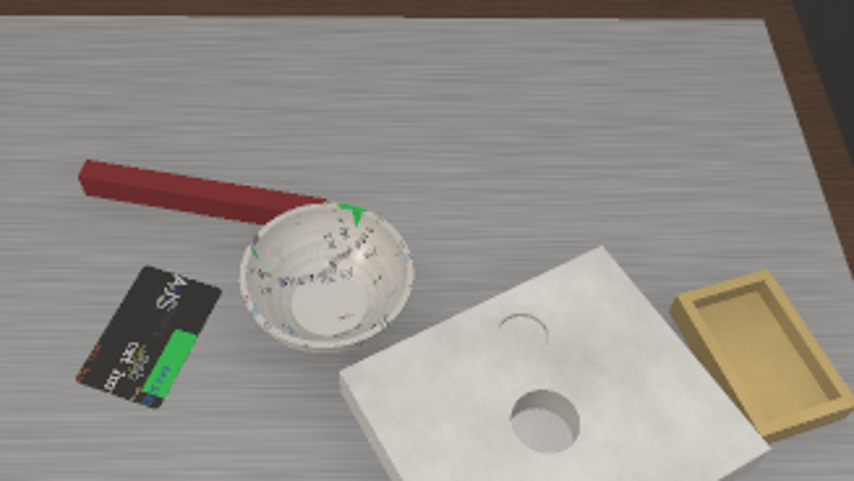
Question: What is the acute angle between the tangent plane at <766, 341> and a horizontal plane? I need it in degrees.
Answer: Approximately 0°

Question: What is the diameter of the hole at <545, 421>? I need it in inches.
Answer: Approximately 1.5 inches

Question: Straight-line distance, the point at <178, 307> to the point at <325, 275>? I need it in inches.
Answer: Approximately 3.6 inches

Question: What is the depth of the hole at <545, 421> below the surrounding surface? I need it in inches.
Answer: Approximately 0.9 inches

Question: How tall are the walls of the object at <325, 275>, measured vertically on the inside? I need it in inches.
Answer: Approximately 1.4 inches

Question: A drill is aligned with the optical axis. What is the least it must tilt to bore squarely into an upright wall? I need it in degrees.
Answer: Approximately 54°

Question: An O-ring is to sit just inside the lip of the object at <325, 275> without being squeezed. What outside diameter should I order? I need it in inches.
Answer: Approximately 3.6 inches

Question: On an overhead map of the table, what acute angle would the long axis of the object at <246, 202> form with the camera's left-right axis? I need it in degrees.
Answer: Approximately 10°

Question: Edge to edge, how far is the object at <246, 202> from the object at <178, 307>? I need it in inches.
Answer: Approximately 1.8 inches

